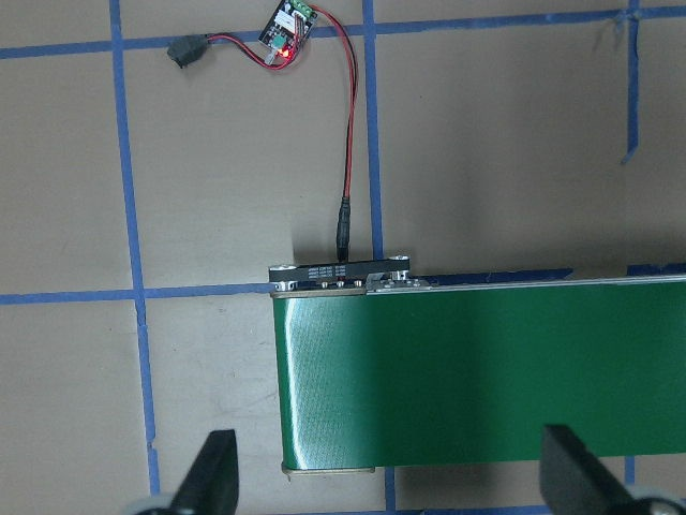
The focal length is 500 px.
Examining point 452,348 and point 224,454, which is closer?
point 224,454

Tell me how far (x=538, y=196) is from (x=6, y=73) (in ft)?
1.726

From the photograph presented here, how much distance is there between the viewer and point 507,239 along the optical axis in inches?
18.86

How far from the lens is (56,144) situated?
0.483 m

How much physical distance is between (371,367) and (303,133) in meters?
0.228

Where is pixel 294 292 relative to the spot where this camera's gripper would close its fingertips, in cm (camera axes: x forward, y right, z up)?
(25.6, -5.6, 3.0)

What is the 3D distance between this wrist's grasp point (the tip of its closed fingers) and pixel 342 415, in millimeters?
274

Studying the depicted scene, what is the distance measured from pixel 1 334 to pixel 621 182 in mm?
628

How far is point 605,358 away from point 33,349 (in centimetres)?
53.8

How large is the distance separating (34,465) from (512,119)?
59.2 centimetres

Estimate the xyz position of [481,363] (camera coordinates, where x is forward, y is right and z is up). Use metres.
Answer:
(0.416, 0.114, -0.087)

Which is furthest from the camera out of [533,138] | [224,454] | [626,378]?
[533,138]

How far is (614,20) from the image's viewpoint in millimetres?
459

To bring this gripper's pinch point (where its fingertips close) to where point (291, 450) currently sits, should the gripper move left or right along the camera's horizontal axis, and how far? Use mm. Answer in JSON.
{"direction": "left", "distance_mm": 60}

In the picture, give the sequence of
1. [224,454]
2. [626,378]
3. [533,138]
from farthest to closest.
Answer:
[533,138] → [626,378] → [224,454]

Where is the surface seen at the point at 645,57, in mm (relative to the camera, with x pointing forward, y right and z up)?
(461, 279, 188)

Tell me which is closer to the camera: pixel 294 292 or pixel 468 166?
pixel 294 292

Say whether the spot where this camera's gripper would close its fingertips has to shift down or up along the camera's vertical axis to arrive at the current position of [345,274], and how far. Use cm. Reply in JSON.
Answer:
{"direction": "up", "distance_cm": 4.5}

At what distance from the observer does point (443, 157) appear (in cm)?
47.4

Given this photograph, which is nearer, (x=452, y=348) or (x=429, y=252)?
(x=452, y=348)

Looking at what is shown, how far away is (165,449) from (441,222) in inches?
14.15

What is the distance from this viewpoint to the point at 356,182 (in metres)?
0.478

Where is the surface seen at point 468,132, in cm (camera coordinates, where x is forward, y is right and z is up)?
(47.2, 11.7, 12.0)

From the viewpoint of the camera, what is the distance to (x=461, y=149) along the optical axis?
473mm

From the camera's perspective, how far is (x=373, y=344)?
1.371 ft

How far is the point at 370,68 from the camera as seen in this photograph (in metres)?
0.469

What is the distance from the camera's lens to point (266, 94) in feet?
1.553
